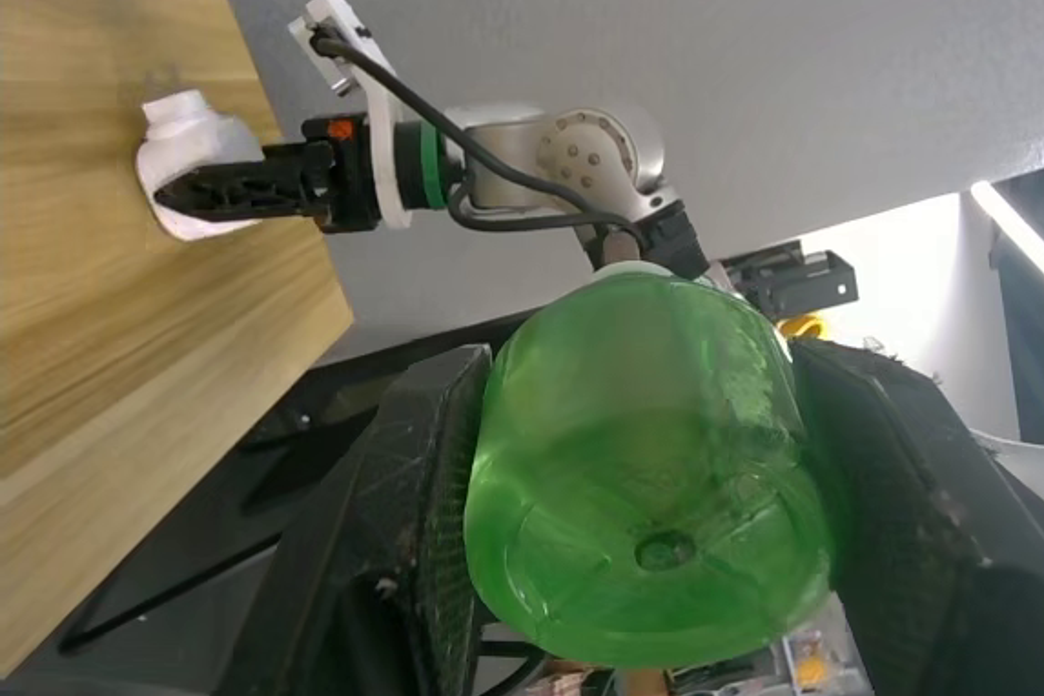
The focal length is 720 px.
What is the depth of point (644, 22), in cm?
68.8
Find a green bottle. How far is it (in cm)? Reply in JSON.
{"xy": [647, 458], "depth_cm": 7.8}
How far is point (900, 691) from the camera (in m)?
0.068
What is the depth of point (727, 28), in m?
0.700
